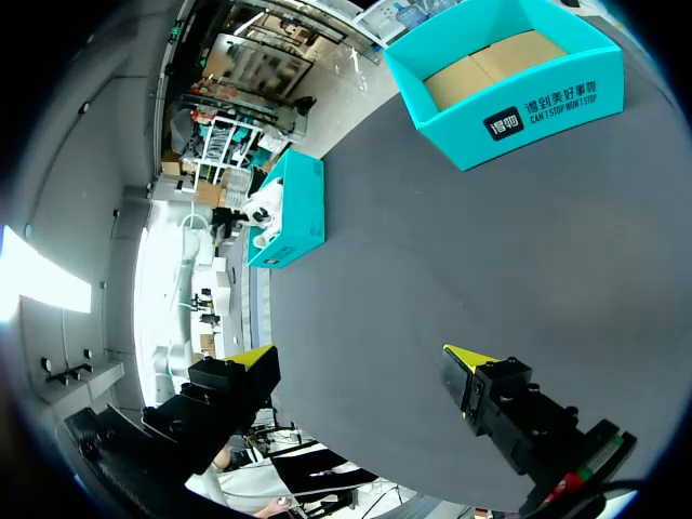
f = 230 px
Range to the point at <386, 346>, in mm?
441

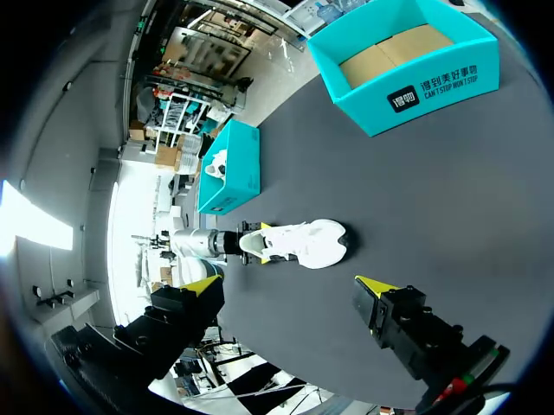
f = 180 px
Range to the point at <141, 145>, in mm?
3505

